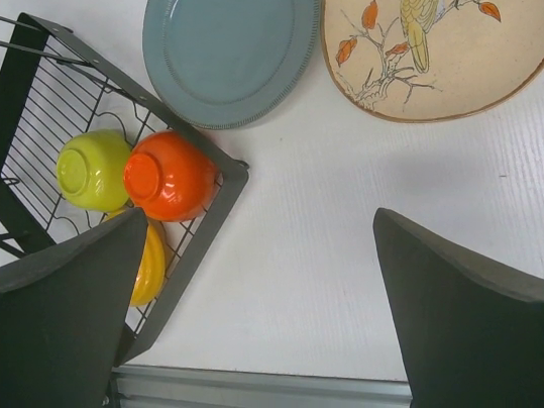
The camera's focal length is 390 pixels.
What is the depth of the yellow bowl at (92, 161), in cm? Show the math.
True size ~ 9.9 cm
Edges: (91, 210), (94, 131)
Size in pixels = sqrt((94 - 91)**2 + (210 - 131)**2) = 79 px
Depth = focal length * true size / size in pixels = 390 * 9.9 / 79 = 48.9 cm
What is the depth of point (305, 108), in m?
0.419
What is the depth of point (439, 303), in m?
0.095
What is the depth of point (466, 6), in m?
0.338
